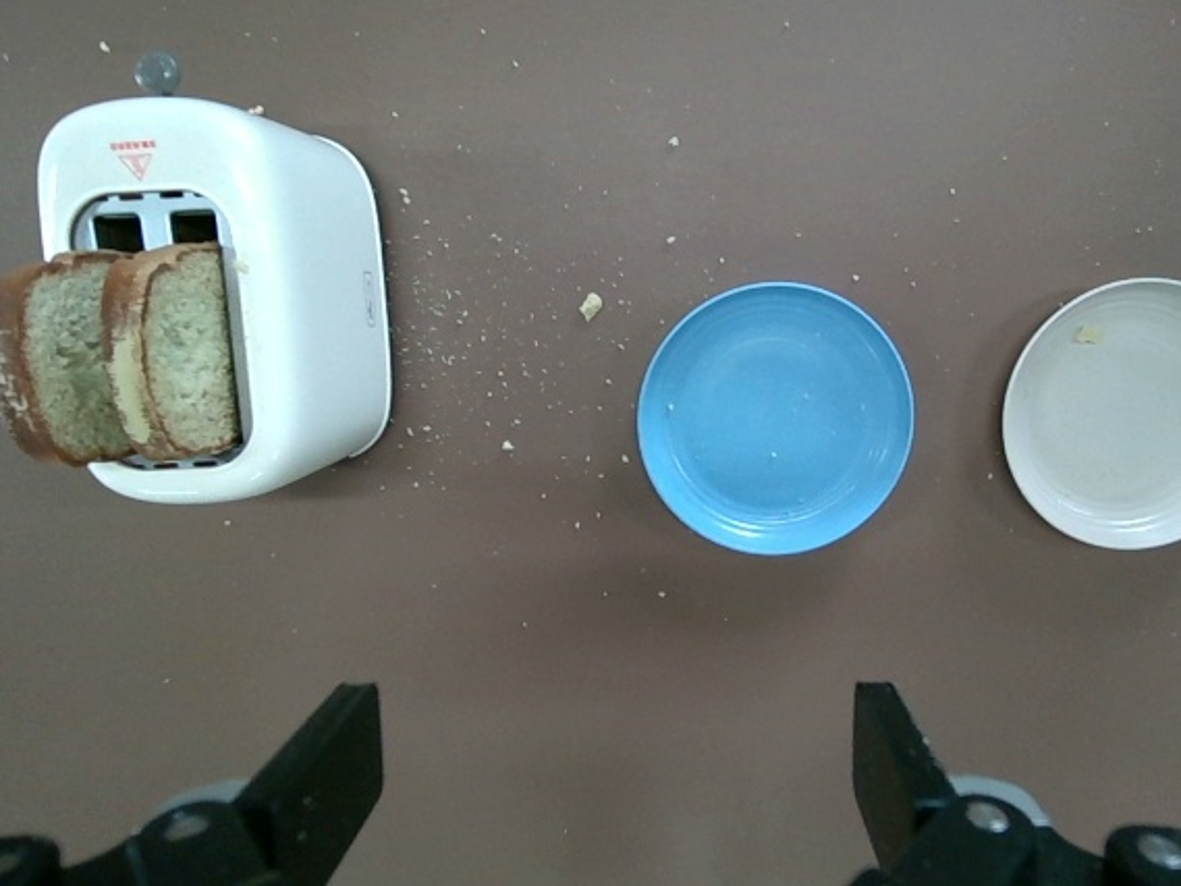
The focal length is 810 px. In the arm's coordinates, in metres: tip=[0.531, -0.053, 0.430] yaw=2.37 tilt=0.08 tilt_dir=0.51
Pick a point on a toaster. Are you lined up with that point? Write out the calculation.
Toaster: pixel (135, 171)
Where the gripper would land: (670, 389)
Gap right in the picture ≈ -0.275 m
Gap up in the picture ≈ 0.143 m
Picture right, in the arm's axes = (cos(yaw), sin(yaw)) = (cos(2.37), sin(2.37)) = (-0.717, 0.697)
Picture up, in the arm's axes = (-sin(yaw), cos(yaw)) = (-0.697, -0.717)
Move = gap right × picture right + gap up × picture up = -0.275 × (-0.717, 0.697) + 0.143 × (-0.697, -0.717) = (0.098, -0.294) m
Target = tip + move = (0.531, -0.053) + (0.098, -0.294) = (0.629, -0.347) m
Distance to move = √(0.098² + (-0.294)²) = 0.310 m
Lined up (within 0.02 m)? 0.310 ≥ 0.02, so no
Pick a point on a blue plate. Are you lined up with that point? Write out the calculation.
Blue plate: pixel (777, 397)
Where the gripper would land: (670, 389)
Gap right in the picture ≈ 0.078 m
Gap up in the picture ≈ -0.007 m
Picture right, in the arm's axes = (cos(yaw), sin(yaw)) = (cos(2.37), sin(2.37)) = (-0.717, 0.697)
Picture up, in the arm's axes = (-sin(yaw), cos(yaw)) = (-0.697, -0.717)
Move = gap right × picture right + gap up × picture up = 0.078 × (-0.717, 0.697) + (-0.007) × (-0.697, -0.717) = (-0.051, 0.059) m
Target = tip + move = (0.531, -0.053) + (-0.051, 0.059) = (0.480, 0.006) m
Distance to move = √((-0.051)² + 0.059²) = 0.078 m
Lined up (within 0.02 m)? 0.078 ≥ 0.02, so no
